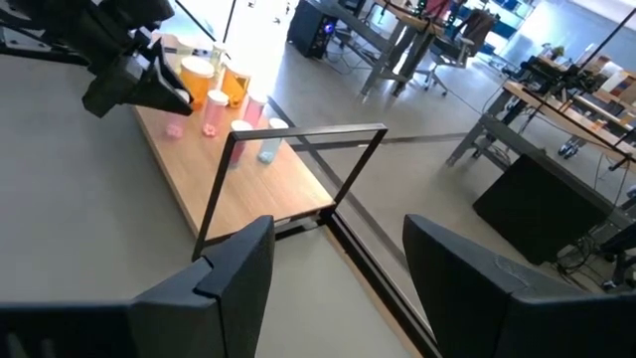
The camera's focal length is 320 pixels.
(1) If I'm looking through this camera, how far away is the point at (346, 48)? Report lengths in feet.
Solution: 12.2
(2) Verify: the point at (612, 284) has smaller depth from the camera than the point at (393, 75).
Solution: Yes
(3) Is the point at (238, 286) further away from the camera than the point at (41, 129)?
Solution: No
(4) For this image, determine the depth of the point at (608, 219). Report lengths in feet.
Solution: 6.5
(5) What is the depth value of the point at (21, 229)? Report lengths in feet.
Solution: 1.0
(6) Kindly provide the distance between the point at (612, 284) and the point at (346, 48). Report lengths in feet.
Solution: 10.6
(7) The point at (393, 75) to the point at (608, 219), how far? Report lengths in feet.
Solution: 7.2
